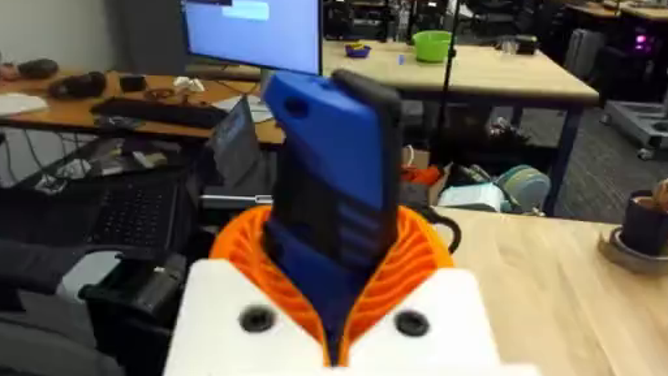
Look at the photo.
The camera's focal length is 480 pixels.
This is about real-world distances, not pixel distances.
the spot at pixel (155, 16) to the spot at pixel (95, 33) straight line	40.6 cm.
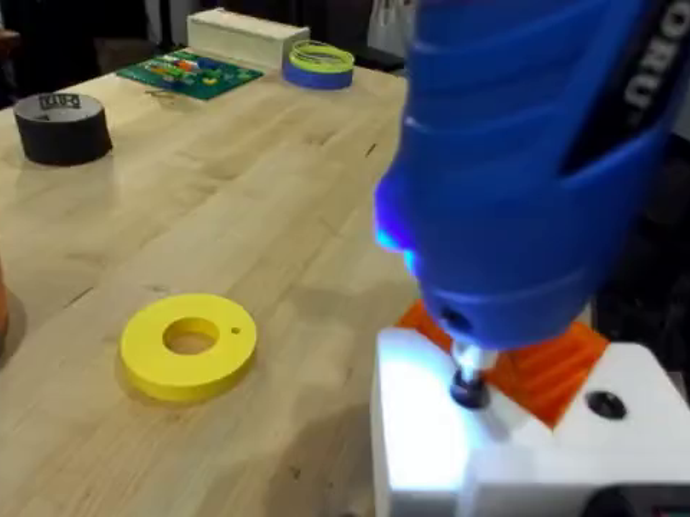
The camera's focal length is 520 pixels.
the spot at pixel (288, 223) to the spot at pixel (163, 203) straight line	12.5 cm.
